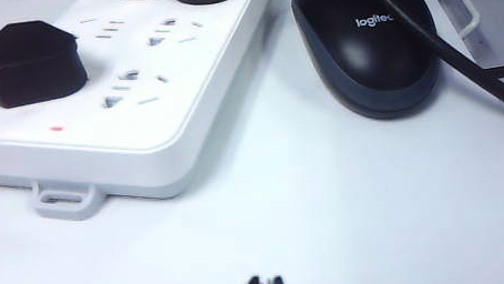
Operator: To nudge the white power strip with the gripper, which way should the gripper head, left or right, from the camera's view?
Robot: left
Operator: After swapping the white power strip with the black mouse, is the black mouse on the right or left side of the white power strip, as seen by the camera?
Robot: left
Operator: Moving the black mouse which way, right or left, would make it less off-centre in the picture?
Robot: left
